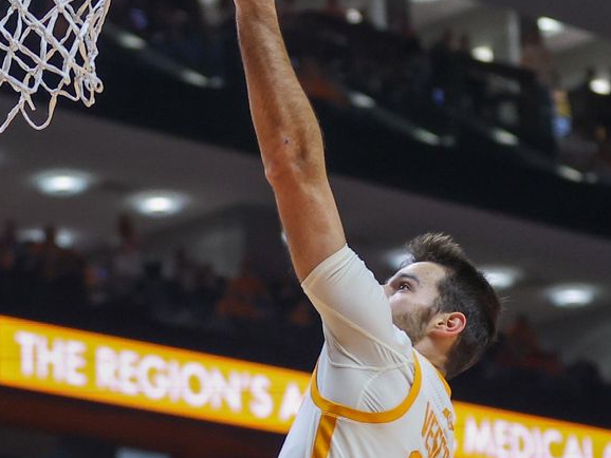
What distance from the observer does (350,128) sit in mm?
13960

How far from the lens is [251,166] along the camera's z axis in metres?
14.4

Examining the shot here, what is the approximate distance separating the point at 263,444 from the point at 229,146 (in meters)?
3.34

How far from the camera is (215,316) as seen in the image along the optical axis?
11.6 m

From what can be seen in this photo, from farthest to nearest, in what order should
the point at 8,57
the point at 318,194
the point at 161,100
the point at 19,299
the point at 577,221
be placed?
the point at 577,221 > the point at 161,100 > the point at 19,299 > the point at 8,57 > the point at 318,194

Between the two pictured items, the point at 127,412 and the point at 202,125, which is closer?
the point at 127,412

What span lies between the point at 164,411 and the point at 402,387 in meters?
7.81

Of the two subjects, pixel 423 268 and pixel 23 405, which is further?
pixel 23 405

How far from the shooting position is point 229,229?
53.8 ft

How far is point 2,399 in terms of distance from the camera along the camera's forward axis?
402 inches

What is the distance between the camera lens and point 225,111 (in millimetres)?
13419

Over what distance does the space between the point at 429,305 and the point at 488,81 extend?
36.2 ft

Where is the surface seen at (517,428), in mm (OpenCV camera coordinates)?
(1681, 1590, 12612)

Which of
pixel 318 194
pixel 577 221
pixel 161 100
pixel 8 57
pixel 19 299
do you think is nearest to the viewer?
pixel 318 194

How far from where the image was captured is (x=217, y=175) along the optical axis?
14879mm

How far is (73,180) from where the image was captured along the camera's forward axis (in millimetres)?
16048

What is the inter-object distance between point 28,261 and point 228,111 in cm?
239

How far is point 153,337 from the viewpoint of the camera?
35.9ft

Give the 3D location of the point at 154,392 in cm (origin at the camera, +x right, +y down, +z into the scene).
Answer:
(-102, 111, 1084)

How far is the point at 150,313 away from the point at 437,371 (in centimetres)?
788

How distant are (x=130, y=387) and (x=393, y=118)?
4364mm

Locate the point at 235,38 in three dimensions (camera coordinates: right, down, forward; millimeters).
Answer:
(-558, -1516, 12679)
